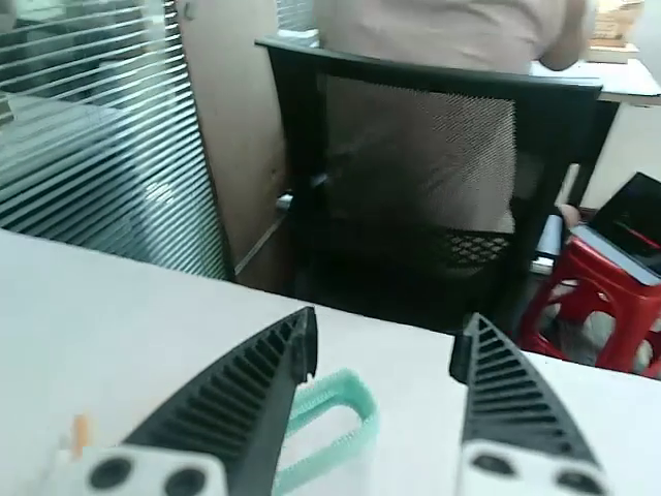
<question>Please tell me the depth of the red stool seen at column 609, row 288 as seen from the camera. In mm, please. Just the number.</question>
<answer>999</answer>
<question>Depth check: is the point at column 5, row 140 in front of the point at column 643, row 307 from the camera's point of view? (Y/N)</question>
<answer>Y</answer>
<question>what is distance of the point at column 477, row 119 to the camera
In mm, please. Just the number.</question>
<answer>592</answer>
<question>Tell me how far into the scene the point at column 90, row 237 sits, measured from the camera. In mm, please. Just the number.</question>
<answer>858</answer>
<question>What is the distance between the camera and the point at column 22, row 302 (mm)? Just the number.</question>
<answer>511</answer>
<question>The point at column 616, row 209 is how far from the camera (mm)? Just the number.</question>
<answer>963</answer>
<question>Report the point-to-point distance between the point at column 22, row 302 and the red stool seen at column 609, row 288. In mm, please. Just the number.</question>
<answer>1044</answer>
